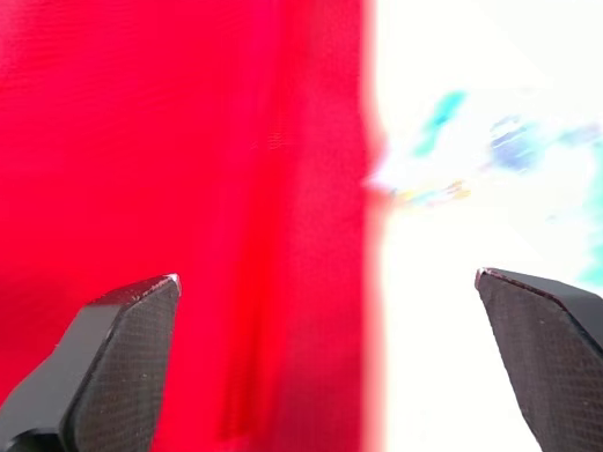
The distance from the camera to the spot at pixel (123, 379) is 69 mm.
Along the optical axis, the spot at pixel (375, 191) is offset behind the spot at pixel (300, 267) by 25 mm.
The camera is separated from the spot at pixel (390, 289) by 161 mm.
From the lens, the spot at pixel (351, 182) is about 174 mm away.
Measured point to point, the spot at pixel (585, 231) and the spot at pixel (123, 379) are 182 mm apart.
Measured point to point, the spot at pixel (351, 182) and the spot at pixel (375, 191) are 11 mm apart.
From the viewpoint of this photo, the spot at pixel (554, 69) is 229 mm away.
